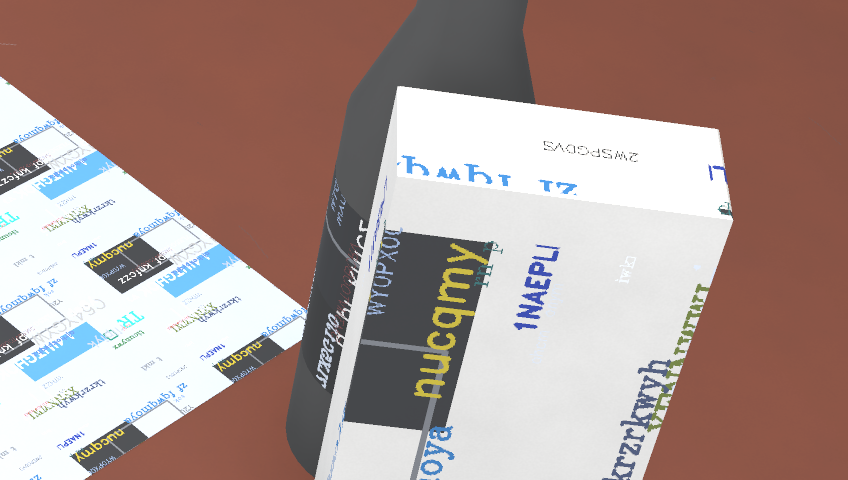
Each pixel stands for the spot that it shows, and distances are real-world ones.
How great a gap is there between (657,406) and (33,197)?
27.9 cm

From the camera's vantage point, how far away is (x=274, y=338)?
810 mm

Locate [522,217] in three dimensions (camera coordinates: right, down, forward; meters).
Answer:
(0.027, -0.006, 0.625)

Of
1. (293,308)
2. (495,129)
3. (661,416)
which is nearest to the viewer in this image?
(495,129)

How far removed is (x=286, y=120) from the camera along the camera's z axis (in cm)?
90.2

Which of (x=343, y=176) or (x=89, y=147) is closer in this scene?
(x=343, y=176)

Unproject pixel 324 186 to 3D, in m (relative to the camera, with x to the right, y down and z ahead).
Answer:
(-0.038, -0.020, 0.876)

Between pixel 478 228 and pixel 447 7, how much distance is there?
6.7cm

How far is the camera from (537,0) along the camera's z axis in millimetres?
993

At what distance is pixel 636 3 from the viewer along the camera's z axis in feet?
3.296

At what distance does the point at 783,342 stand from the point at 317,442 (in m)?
0.199

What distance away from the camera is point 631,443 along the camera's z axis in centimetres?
68.5

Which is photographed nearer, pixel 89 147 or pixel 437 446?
pixel 437 446

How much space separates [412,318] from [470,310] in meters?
0.017

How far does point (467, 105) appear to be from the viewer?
64.2 centimetres

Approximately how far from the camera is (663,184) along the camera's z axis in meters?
0.631

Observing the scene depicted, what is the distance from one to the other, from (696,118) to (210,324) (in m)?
0.248

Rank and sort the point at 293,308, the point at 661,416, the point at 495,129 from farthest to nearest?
1. the point at 293,308
2. the point at 661,416
3. the point at 495,129

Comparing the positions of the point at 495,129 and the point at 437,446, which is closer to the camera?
the point at 495,129

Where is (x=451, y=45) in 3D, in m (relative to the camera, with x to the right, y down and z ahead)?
(0.008, -0.056, 0.655)

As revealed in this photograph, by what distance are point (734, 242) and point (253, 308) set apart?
19.8cm

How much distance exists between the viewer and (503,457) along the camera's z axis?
0.688 metres

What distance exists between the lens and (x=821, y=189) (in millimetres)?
929
